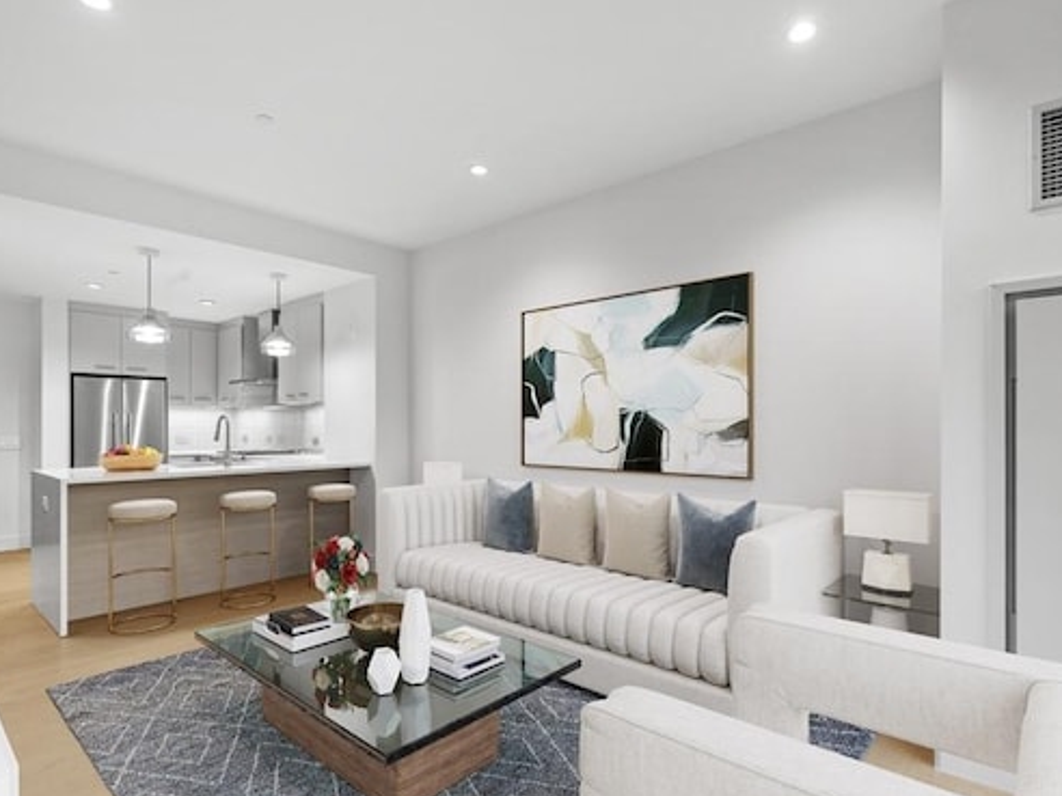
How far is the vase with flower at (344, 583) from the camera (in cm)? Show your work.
Edges: (341, 535), (341, 620)
True size ≈ 35.2 cm
Apparent size = 620 - 535 = 85 px
Focal length ≈ 600 px
Distance from the camera = focal length · true size / apparent size = 600 · 35.2 / 85 = 248.5 cm
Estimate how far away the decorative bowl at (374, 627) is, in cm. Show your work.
Edges: (346, 620), (401, 620)
True size ≈ 21.1 cm
Apparent size = 401 - 346 = 55 px
Distance from the camera = focal length · true size / apparent size = 600 · 21.1 / 55 = 230.2 cm
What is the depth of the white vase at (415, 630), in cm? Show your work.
Edges: (415, 588), (415, 685)
True size ≈ 33.6 cm
Apparent size = 685 - 588 = 97 px
Distance from the camera = focal length · true size / apparent size = 600 · 33.6 / 97 = 207.8 cm
